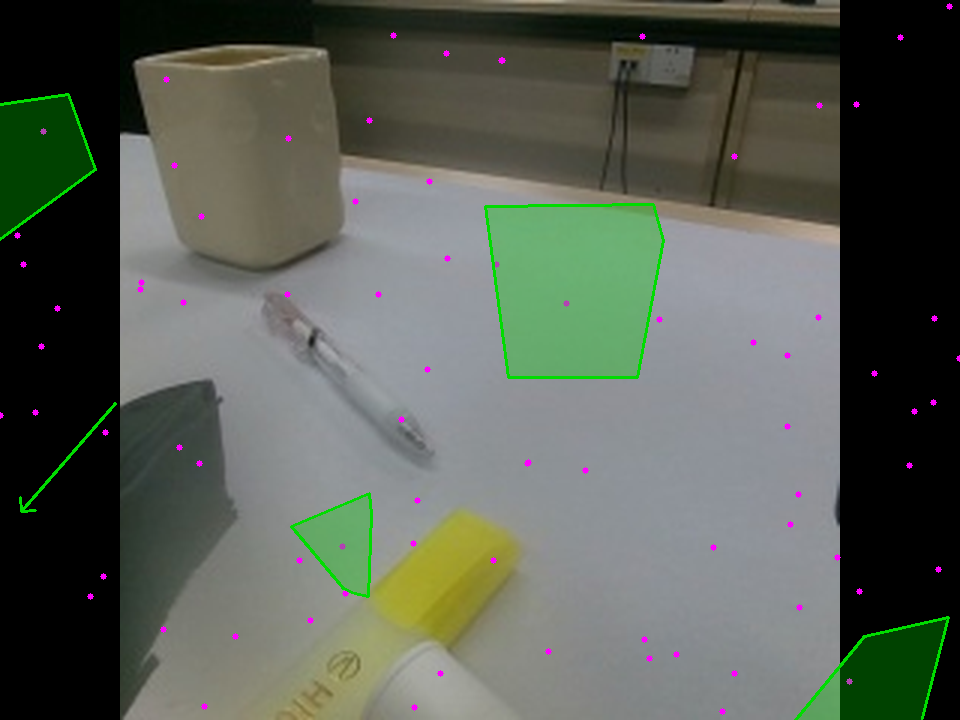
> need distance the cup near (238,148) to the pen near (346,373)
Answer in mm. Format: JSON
{"value_mm": 144}
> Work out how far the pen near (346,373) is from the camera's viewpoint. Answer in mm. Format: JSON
{"value_mm": 265}
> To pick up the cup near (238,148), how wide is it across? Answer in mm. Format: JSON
{"value_mm": 95}
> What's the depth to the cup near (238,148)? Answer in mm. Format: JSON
{"value_mm": 327}
